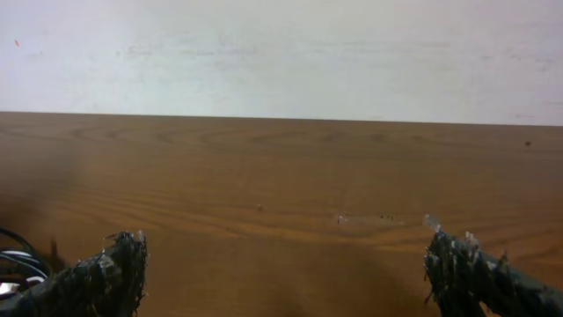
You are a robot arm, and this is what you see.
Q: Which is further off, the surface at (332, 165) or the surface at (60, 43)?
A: the surface at (60, 43)
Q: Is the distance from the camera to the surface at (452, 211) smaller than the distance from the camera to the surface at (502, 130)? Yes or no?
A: yes
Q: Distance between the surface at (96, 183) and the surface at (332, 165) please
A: 14.5 inches
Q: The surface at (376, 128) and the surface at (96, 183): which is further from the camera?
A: the surface at (376, 128)
